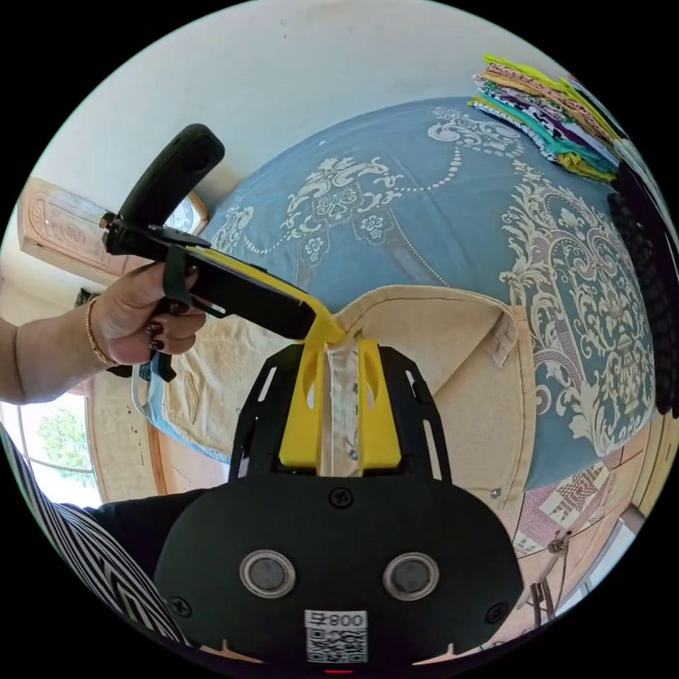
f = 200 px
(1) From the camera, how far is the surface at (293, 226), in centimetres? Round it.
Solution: 33 cm or so.
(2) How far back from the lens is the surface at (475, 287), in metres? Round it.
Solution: Depth: 0.17 m.
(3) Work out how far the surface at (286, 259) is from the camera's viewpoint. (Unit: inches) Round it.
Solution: About 12 in.
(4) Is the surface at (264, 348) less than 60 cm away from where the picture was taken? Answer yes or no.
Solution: yes
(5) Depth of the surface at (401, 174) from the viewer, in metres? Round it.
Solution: Its depth is about 0.24 m.
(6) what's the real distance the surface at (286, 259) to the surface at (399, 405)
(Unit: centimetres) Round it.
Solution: It comes to 31 cm.
